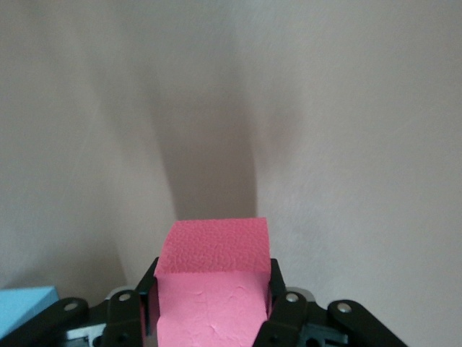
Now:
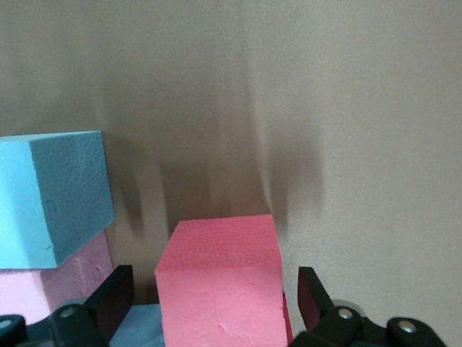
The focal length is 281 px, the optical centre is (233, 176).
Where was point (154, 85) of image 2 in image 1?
[82, 263]
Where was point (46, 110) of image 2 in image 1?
[19, 277]
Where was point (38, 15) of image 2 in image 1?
[6, 227]
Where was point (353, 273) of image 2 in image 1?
out of view
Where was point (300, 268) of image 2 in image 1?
on the gripper
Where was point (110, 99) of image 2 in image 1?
[57, 270]
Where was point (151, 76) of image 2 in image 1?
[79, 258]
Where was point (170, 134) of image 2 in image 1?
[97, 289]
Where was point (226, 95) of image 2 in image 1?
[127, 268]
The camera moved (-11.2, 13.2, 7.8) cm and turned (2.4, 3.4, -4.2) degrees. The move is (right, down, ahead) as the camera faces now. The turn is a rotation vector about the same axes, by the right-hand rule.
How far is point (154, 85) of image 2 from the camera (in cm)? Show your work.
Same point in image 1: (82, 263)
Lens distortion: small
Corrected for the turn = (82, 263) rotated by (-2.4, -3.4, 4.2) degrees = (51, 267)
Parallax in y = 267 − 85 = 182 px
Pixels from centre = 267 − 176 = 91 px
Depth = (focal length × move down − pixels from centre × move ahead) / parallax = (281 × 13.2 − 91 × 7.8) / 182 = (3709.2 − 709.8) / 182 = 2999.4 / 182 = 16.5 cm
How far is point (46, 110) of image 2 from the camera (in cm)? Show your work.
Same point in image 1: (19, 277)
Lens distortion: small
Corrected for the turn = (19, 277) rotated by (-2.4, -3.4, 4.2) degrees = (-20, 278)
Parallax in y = 278 − 110 = 168 px
Pixels from centre = 278 − 176 = 102 px
Depth = (focal length × move down − pixels from centre × move ahead) / parallax = (281 × 13.2 − 102 × 7.8) / 168 = (3709.2 − 795.6) / 168 = 2913.6 / 168 = 17.3 cm
